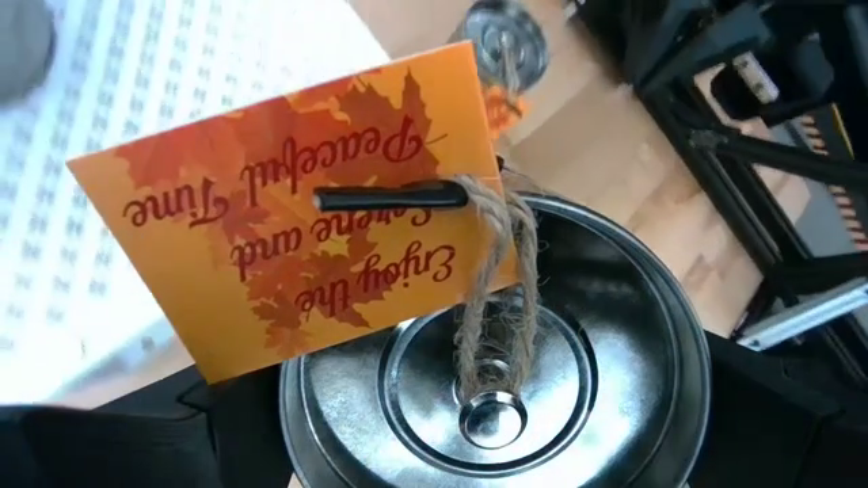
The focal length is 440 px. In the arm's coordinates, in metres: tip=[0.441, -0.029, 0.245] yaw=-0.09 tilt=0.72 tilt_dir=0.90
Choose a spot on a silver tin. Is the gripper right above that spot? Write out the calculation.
Silver tin: pixel (495, 373)
Going straight down, the gripper lands at: (478, 324)
Offset right in the picture ≈ -0.012 m (measured in the arm's xy plane; from this camera angle, the point appears right of the landing spot)
Offset up in the picture ≈ -0.010 m
Picture right, in the arm's axes = (cos(yaw), sin(yaw)) = (cos(-0.09), sin(-0.09)) = (0.996, -0.090)
Picture up, in the arm's axes = (-sin(yaw), cos(yaw)) = (0.090, 0.996)
Move = offset right · picture right + offset up · picture up = -0.012 · (0.996, -0.090) + (-0.010) · (0.090, 0.996) = (-0.013, -0.009) m
Goal = tip + move = (0.441, -0.029) + (-0.013, -0.009) = (0.428, -0.038) m
Length of the move = √((-0.013)² + (-0.009)²) = 0.016 m
Lined up (within 0.02 m)? 0.016 < 0.02, so yes
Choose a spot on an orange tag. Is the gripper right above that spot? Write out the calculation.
Orange tag: pixel (293, 183)
Going straight down, the gripper lands at: (478, 324)
Offset right in the picture ≈ -0.050 m
Offset up in the picture ≈ 0.016 m
Picture right, in the arm's axes = (cos(yaw), sin(yaw)) = (cos(-0.09), sin(-0.09)) = (0.996, -0.090)
Picture up, in the arm's axes = (-sin(yaw), cos(yaw)) = (0.090, 0.996)
Move = offset right · picture right + offset up · picture up = -0.050 · (0.996, -0.090) + 0.016 · (0.090, 0.996) = (-0.048, 0.020) m
Goal = tip + move = (0.441, -0.029) + (-0.048, 0.020) = (0.393, -0.009) m
Length of the move = √((-0.048)² + 0.020²) = 0.052 m
Lined up (within 0.02 m)? 0.052 ≥ 0.02, so no
